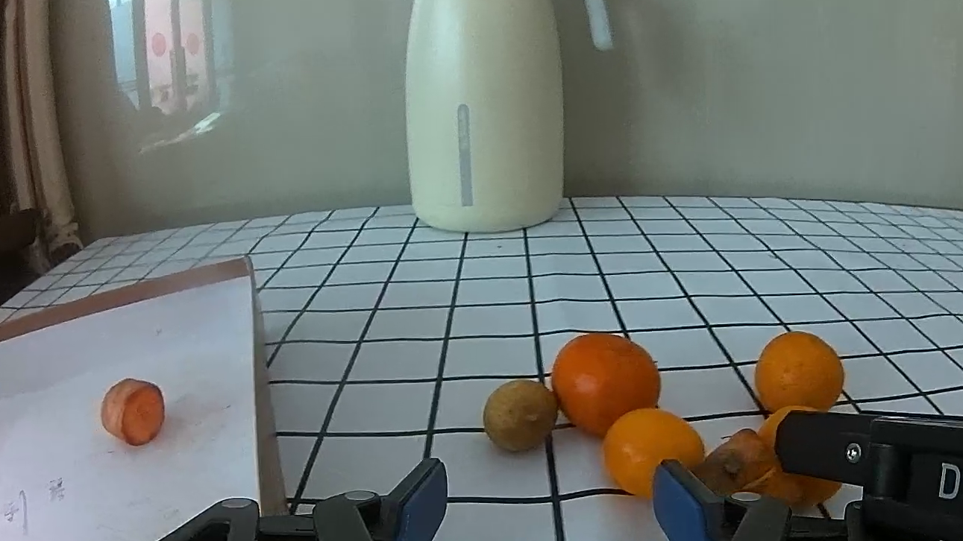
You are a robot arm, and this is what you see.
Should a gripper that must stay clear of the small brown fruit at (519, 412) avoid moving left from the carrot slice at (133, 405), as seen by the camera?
No
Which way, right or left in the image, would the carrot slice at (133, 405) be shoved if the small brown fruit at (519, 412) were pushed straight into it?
Left
